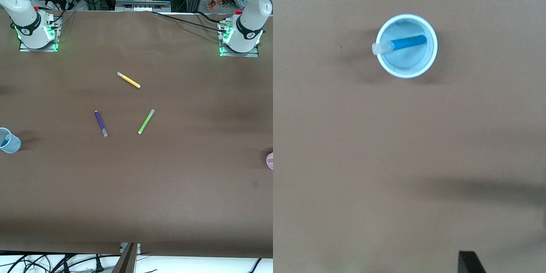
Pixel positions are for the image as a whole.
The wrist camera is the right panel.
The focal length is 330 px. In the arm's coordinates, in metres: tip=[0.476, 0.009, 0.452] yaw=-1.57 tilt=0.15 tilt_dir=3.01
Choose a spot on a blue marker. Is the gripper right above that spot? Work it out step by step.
Blue marker: pixel (405, 42)
Spot straight below the gripper: (382, 105)
Offset right in the image ≈ 0.039 m
Offset up in the image ≈ 0.110 m
Image right, in the arm's axes = (cos(yaw), sin(yaw)) = (cos(-1.57), sin(-1.57)) = (0.001, -1.000)
Image up, in the arm's axes = (-sin(yaw), cos(yaw)) = (1.000, 0.001)
Move = offset right × image right + offset up × image up = 0.039 × (0.001, -1.000) + 0.110 × (1.000, 0.001) = (0.110, -0.039) m
New position = tip + move = (0.476, 0.009) + (0.110, -0.039) = (0.586, -0.030) m
Distance to move = √(0.110² + (-0.039)²) = 0.117 m
Lined up (within 0.02 m)? 0.117 ≥ 0.02, so no
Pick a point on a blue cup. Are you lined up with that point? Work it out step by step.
Blue cup: pixel (408, 73)
Spot straight below the gripper: (382, 105)
Offset right in the image ≈ 0.042 m
Offset up in the image ≈ 0.064 m
Image right, in the arm's axes = (cos(yaw), sin(yaw)) = (cos(-1.57), sin(-1.57)) = (0.001, -1.000)
Image up, in the arm's axes = (-sin(yaw), cos(yaw)) = (1.000, 0.001)
Move = offset right × image right + offset up × image up = 0.042 × (0.001, -1.000) + 0.064 × (1.000, 0.001) = (0.064, -0.042) m
New position = tip + move = (0.476, 0.009) + (0.064, -0.042) = (0.540, -0.033) m
Distance to move = √(0.064² + (-0.042)²) = 0.077 m
Lined up (within 0.02 m)? 0.077 ≥ 0.02, so no
